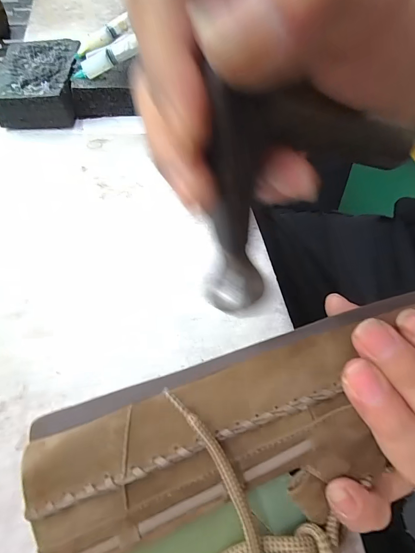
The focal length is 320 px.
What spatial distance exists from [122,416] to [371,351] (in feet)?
0.363

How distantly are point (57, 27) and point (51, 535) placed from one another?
0.614m

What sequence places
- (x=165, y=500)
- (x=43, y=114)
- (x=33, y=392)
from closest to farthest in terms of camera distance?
1. (x=165, y=500)
2. (x=33, y=392)
3. (x=43, y=114)

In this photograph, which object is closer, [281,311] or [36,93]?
[281,311]

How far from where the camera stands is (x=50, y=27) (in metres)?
0.469

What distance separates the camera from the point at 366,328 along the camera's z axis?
137 millimetres

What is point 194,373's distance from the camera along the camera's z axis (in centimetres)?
15.5

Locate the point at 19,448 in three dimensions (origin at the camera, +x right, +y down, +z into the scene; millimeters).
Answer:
(-112, 103, 190)

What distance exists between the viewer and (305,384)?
14.2 cm

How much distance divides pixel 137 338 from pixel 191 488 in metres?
0.113

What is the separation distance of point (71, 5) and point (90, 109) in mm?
307

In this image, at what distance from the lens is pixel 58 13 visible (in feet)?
1.593

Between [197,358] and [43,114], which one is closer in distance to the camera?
[197,358]

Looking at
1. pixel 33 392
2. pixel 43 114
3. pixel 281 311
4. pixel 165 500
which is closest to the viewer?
pixel 165 500

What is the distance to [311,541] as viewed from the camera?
0.132 meters

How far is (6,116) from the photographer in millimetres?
323

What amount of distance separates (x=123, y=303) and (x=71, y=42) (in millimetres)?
339

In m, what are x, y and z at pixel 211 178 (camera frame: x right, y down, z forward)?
(0.001, -0.032, 0.103)

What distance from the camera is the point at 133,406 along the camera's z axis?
0.142 m

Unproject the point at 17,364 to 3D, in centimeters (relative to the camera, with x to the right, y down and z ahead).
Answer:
(-12.8, 5.9, 21.3)

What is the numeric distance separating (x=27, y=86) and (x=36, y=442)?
353 millimetres

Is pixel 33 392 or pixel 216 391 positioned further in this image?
pixel 33 392

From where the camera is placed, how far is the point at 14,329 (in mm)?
223
